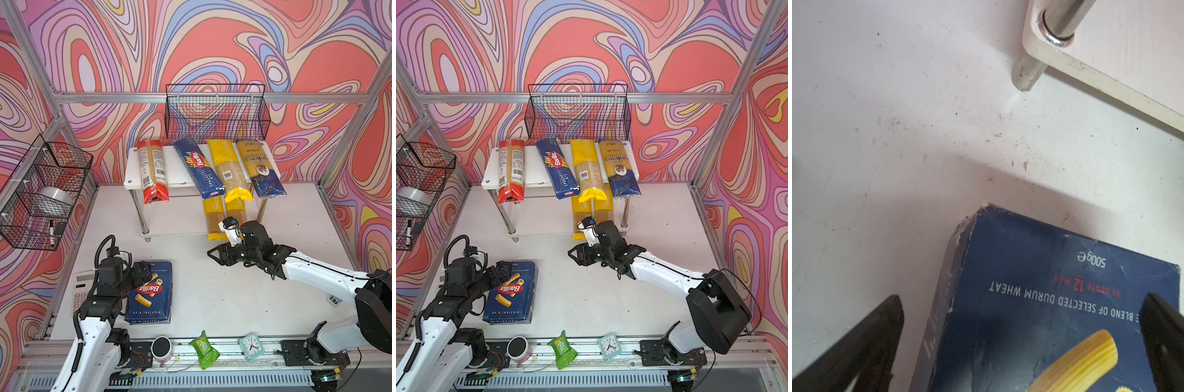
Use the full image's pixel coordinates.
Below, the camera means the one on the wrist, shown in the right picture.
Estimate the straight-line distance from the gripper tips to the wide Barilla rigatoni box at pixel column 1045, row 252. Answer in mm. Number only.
36
